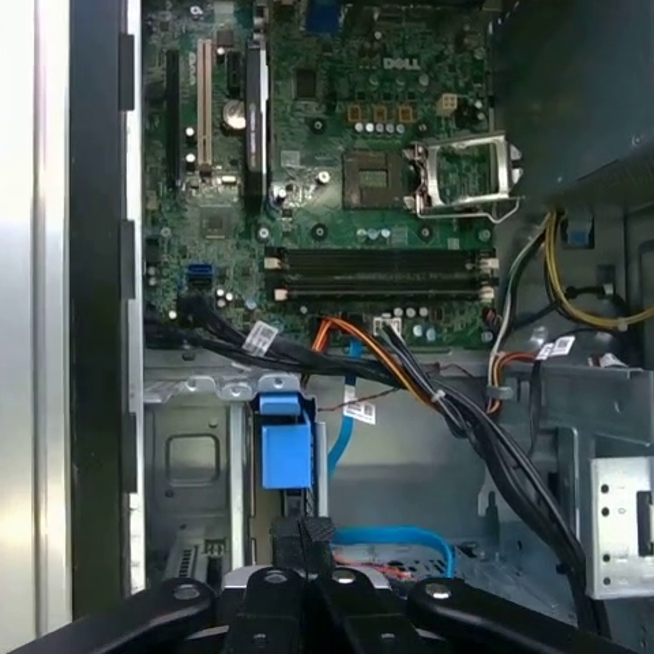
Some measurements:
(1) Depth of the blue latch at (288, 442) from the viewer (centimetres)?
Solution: 22.8 cm.
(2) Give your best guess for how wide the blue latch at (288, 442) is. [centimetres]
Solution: 2.1 cm.
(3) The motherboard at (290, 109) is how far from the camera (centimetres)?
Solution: 37.5 cm.
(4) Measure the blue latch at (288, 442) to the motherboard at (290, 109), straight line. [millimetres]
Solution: 251 mm.
